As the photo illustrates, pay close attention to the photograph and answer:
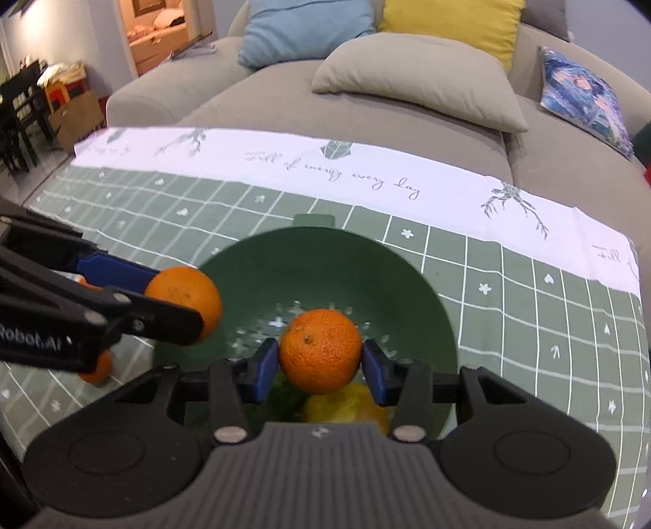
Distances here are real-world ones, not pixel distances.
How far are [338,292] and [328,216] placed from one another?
0.067 m

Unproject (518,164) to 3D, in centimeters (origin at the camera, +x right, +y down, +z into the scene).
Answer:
(36.8, -20.6, 45.6)

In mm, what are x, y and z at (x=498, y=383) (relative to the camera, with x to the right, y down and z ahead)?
(51, 31, 73)

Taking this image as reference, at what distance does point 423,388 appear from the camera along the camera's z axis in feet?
0.265

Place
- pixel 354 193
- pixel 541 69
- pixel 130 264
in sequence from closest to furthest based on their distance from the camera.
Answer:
1. pixel 130 264
2. pixel 354 193
3. pixel 541 69

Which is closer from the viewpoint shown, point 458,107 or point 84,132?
point 458,107

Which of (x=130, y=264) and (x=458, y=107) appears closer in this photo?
(x=130, y=264)

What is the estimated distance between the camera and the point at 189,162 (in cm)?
45.2

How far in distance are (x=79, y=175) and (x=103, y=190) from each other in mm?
162

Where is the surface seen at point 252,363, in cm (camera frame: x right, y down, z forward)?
(-2.6, 3.4, 11.0)

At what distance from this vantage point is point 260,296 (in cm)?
25.8

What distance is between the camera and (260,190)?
1.284 feet

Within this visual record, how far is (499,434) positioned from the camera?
0.049 meters

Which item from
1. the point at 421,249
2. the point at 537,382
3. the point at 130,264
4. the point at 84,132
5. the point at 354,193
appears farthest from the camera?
the point at 84,132

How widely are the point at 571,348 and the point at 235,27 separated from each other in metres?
1.380

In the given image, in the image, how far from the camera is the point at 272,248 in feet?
0.781

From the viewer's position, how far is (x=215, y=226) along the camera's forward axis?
1.153 ft

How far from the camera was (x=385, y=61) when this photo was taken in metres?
0.503

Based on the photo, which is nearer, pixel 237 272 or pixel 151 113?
pixel 237 272

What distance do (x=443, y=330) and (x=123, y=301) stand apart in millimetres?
177

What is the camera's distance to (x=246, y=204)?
0.375 m

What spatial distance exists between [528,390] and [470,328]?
0.087m

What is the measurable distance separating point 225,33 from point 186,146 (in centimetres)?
118.5
